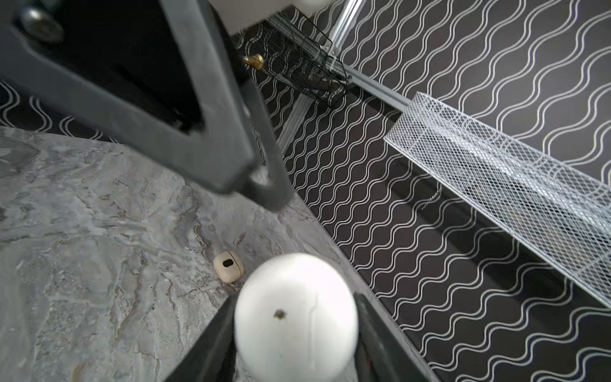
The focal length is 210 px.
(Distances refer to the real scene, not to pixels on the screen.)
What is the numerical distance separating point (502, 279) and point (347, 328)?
539 mm

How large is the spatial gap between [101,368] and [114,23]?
1.025 feet

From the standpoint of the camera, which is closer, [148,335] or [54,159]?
[148,335]

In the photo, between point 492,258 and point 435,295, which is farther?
point 435,295

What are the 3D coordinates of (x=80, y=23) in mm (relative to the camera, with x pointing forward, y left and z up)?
(67, 67, 48)

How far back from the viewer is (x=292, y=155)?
2.772 feet

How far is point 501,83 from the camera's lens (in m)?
0.441

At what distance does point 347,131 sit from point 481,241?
0.425m

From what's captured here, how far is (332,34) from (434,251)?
0.665 metres

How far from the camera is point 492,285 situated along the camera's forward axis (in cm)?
43.0

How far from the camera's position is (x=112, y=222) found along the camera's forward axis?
0.345m

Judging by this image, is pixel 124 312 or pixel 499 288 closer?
pixel 124 312

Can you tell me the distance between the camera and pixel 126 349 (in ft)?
0.800

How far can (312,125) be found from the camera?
2.584 ft

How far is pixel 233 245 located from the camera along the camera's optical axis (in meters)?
0.434

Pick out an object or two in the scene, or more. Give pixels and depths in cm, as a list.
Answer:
- white charging case [294, 318]: 7.5 cm

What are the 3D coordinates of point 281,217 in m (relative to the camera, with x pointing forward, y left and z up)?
(0.592, 0.037, -0.084)

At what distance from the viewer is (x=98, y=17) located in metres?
0.067
